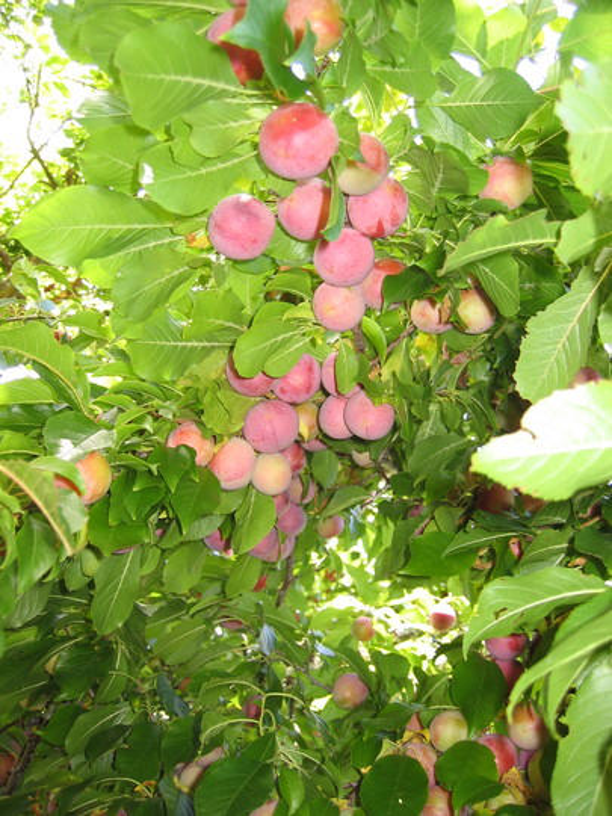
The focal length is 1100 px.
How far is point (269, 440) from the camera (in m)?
0.746
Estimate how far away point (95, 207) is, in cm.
61.7
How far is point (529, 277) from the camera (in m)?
0.700
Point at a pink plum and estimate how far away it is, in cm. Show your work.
Pixel: (298, 141)
Edge pixels: (260, 153), (334, 127)
Size in pixels = sqrt((334 - 260)^2 + (153 - 127)^2) = 78 px
Actual size ≈ 3.8 cm
Depth = focal length * actual size / size in pixels = 1100 * 3.8 / 78 = 53.6 cm
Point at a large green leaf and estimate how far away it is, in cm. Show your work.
Pixel: (92, 225)
Edge pixels: (14, 230), (171, 224)
Size in pixels = sqrt((171 - 14)^2 + (230 - 224)^2) = 157 px
Actual size ≈ 8.9 cm
Depth = focal length * actual size / size in pixels = 1100 * 8.9 / 157 = 62.4 cm
